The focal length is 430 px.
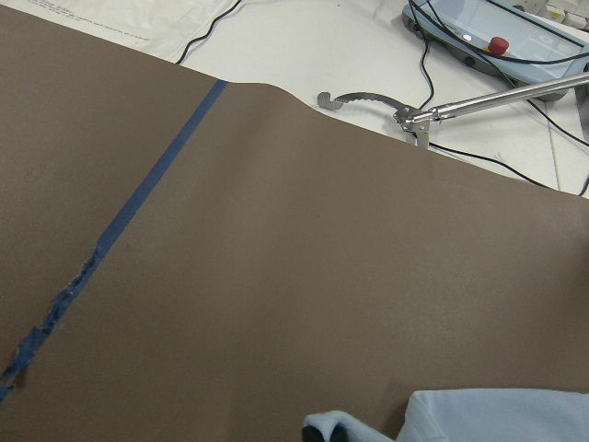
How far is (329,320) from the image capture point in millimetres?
263

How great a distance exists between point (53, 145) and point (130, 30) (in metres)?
0.36

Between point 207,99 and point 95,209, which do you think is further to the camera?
point 207,99

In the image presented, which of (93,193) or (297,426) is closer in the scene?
(297,426)

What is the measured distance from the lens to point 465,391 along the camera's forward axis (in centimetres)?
24.7

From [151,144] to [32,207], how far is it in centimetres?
9.3

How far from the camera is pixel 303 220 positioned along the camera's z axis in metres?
0.31

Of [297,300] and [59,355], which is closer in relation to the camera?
[59,355]

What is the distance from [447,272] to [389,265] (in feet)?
0.14

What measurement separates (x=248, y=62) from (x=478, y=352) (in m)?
0.48

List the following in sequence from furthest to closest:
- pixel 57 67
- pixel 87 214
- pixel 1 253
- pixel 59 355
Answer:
pixel 57 67, pixel 87 214, pixel 1 253, pixel 59 355

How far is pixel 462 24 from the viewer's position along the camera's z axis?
2.330ft

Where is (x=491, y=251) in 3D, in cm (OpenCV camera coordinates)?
(14.8, 2.1, 32.3)

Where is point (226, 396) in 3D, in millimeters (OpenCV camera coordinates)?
(-36, 91, 226)

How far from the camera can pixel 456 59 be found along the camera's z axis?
0.70m

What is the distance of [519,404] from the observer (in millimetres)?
250

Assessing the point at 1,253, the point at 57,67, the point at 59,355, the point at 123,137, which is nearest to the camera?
the point at 59,355

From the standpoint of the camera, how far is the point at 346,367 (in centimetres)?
24.8

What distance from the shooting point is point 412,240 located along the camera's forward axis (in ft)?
1.03

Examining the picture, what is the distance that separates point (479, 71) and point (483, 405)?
1.945 ft

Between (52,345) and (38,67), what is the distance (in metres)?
0.24

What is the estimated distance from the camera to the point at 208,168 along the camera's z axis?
0.32m

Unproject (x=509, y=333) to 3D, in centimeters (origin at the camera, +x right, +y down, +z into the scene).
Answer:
(14.2, 7.3, 28.2)
